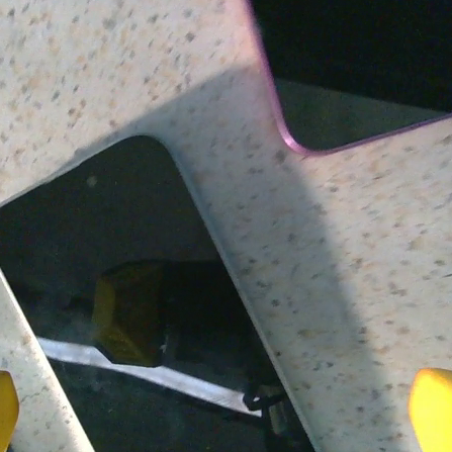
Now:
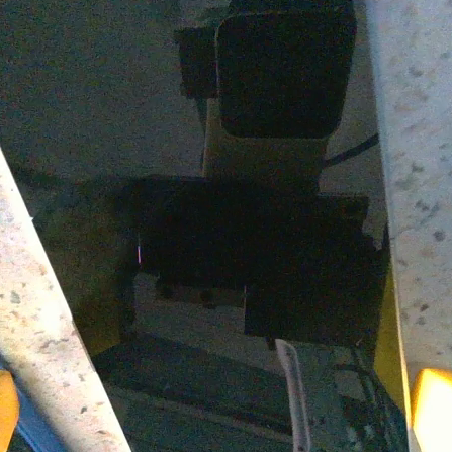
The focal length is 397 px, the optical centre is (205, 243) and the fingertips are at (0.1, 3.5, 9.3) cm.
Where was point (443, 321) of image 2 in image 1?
[293, 363]
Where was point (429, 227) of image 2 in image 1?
[268, 297]
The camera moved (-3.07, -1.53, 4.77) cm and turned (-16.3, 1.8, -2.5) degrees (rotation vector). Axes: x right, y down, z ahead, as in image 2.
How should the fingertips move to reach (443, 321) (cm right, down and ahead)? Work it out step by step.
Match in image 1: (293, 363)
Lens distortion: small
Without the rotation = (293, 363) rotated by (16.3, -1.8, 2.5) degrees = (274, 249)
Disparity in x = 274 − 443 = -169 px
Pixels from centre = 274 − 205 = 69 px
Depth = (focal length × move right − pixels from centre × move ahead) / disparity = (397 × (-3.07) − 69 × 4.77) / (-169) = (-1218.79 − 329.13) / (-169) = -1547.92 / (-169) = 9.2 cm
Right of the camera = (x − centre x) × depth / focal length = (443 − 205) × 9.2 / 397 = 5.5 cm
Down from the camera = (y − centre y) × depth / focal length = (321 − 243) × 9.2 / 397 = 1.8 cm
Offset = (right, down, depth) − fingertips = (5.5, 1.8, 9.2) − (0.1, 3.5, 9.3) = (5.4, -1.7, -0.1) cm
Between the fingers? no
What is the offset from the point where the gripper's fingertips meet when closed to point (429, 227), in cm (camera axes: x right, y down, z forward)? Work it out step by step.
Match in image 1: (268, 297)
Lens distortion: small
Without the rotation = (268, 297) rotated by (16.3, -1.8, 2.5) degrees = (255, 186)
Disparity in x = 255 − 429 = -174 px
Pixels from centre = 255 − 205 = 50 px
Depth = (focal length × move right − pixels from centre × move ahead) / disparity = (397 × (-3.07) − 50 × 4.77) / (-174) = (-1218.79 − 238.5) / (-174) = -1457.29 / (-174) = 8.4 cm
Right of the camera = (x − centre x) × depth / focal length = (429 − 205) × 8.4 / 397 = 4.7 cm
Down from the camera = (y − centre y) × depth / focal length = (227 − 243) × 8.4 / 397 = -0.3 cm
Offset = (right, down, depth) − fingertips = (4.7, -0.3, 8.4) − (0.1, 3.5, 9.3) = (4.6, -3.8, -0.9) cm
Between the fingers? no
